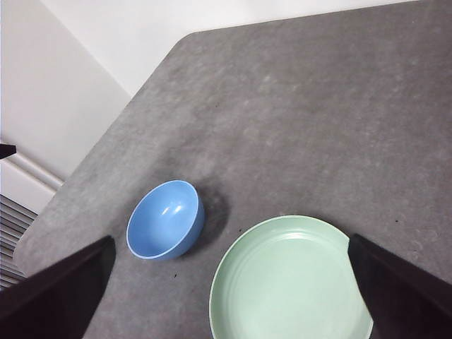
the bowl - width: 5.2 inches.
nearer of the plate and the bowl: The plate.
